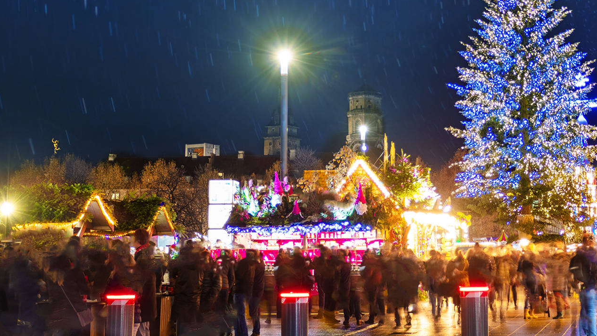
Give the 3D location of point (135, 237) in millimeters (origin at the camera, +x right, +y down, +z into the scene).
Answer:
(-2180, 927, 12275)

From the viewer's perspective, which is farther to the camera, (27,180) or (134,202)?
(27,180)

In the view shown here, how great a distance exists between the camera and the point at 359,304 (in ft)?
67.5

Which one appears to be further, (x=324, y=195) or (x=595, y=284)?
(x=324, y=195)

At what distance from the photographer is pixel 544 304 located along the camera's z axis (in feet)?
68.9

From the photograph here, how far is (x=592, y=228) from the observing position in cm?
4380

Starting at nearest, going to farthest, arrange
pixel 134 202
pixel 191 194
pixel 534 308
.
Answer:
1. pixel 534 308
2. pixel 134 202
3. pixel 191 194

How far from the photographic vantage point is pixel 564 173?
4086 cm

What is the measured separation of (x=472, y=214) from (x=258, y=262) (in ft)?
96.7

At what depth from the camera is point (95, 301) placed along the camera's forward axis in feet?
36.7

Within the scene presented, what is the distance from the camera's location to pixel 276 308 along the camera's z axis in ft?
76.1

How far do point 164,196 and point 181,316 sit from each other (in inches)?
2554

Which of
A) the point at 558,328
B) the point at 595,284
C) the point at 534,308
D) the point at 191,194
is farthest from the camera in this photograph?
the point at 191,194

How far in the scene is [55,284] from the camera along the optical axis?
35.3 ft

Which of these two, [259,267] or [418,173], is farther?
[418,173]

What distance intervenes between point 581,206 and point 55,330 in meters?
35.0

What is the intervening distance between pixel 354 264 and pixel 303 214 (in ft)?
6.93

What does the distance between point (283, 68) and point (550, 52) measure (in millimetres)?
21800

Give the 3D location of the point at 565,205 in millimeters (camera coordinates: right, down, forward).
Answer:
(12501, 1756, 40703)

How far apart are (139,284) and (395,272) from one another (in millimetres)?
8441

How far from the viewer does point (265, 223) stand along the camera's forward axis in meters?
25.6

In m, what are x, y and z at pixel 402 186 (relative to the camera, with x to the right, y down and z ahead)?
(3.18, 0.56, 26.91)

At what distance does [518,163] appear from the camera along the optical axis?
136ft
